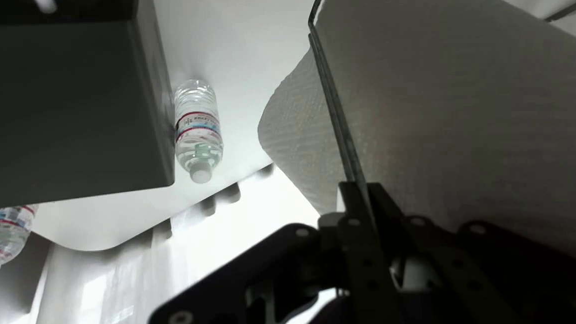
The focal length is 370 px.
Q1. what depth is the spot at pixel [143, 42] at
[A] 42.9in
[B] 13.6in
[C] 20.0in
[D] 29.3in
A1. B

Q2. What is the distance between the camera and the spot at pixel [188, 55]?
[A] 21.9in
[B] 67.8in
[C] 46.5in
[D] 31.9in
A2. A

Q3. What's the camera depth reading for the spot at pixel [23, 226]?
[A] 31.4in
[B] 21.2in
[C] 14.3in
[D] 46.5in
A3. B

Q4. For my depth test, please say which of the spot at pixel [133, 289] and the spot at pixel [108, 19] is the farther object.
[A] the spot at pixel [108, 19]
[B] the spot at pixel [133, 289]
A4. B

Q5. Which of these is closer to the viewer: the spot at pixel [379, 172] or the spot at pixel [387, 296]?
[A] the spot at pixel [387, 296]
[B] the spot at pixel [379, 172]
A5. A

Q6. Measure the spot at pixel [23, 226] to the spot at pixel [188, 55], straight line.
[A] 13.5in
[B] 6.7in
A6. A

